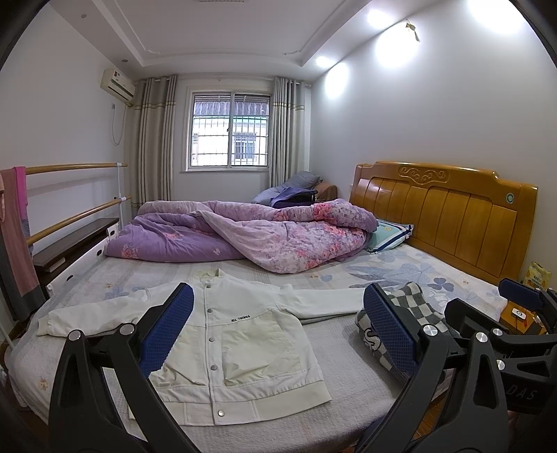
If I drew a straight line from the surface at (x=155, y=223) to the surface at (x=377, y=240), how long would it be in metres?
1.46 m
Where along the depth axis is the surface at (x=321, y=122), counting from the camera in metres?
2.99 m
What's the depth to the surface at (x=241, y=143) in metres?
3.36 m
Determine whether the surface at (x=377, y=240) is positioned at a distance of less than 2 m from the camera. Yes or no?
yes
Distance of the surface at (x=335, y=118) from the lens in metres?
2.58 m
